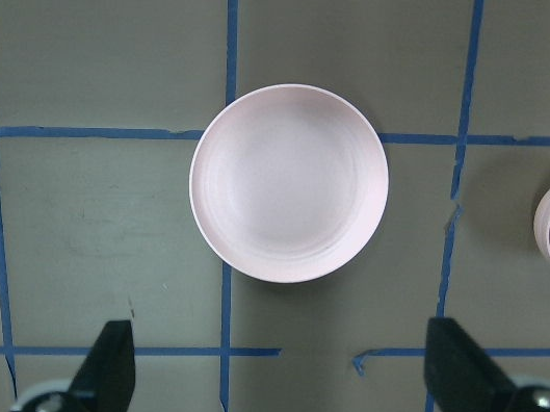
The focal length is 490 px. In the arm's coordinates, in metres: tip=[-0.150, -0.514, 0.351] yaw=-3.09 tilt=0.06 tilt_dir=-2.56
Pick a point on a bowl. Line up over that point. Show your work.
Bowl: pixel (289, 174)
Going straight down, the gripper lands at: (246, 192)
Offset right in the picture ≈ 0.045 m
Offset up in the picture ≈ 0.017 m
Picture right, in the arm's axes = (cos(yaw), sin(yaw)) = (cos(-3.09), sin(-3.09)) = (-0.999, -0.052)
Picture up, in the arm's axes = (-sin(yaw), cos(yaw)) = (0.052, -0.999)
Move = offset right × picture right + offset up × picture up = 0.045 × (-0.999, -0.052) + 0.017 × (0.052, -0.999) = (-0.044, -0.019) m
Goal = tip + move = (-0.150, -0.514) + (-0.044, -0.019) = (-0.194, -0.533) m
Length of the move = √((-0.044)² + (-0.019)²) = 0.048 m
Lined up already (within 0.02 m)? 0.048 ≥ 0.02, so no
